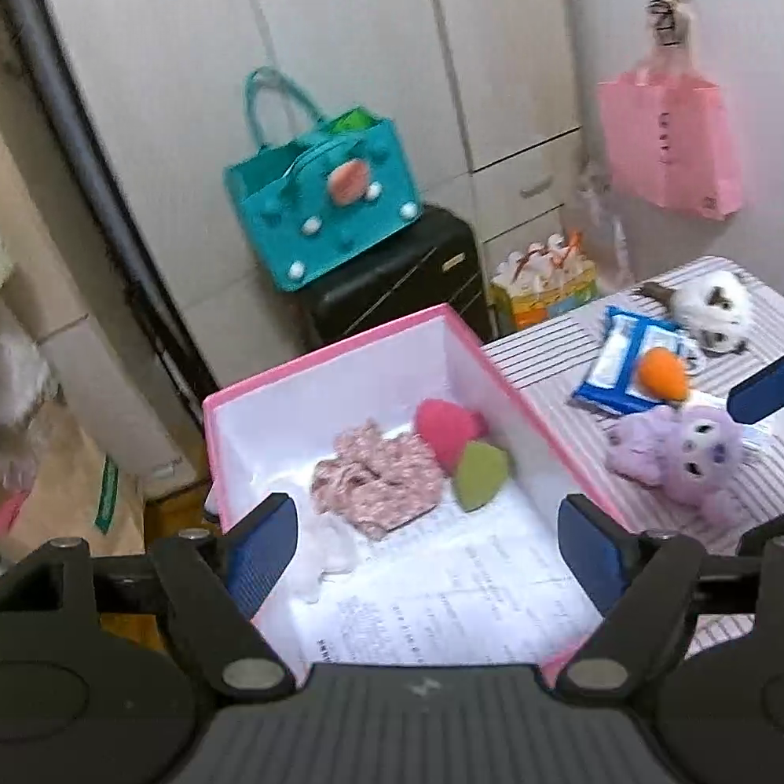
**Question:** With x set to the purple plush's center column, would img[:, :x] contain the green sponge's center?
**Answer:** yes

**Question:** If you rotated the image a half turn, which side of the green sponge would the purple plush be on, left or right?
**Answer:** left

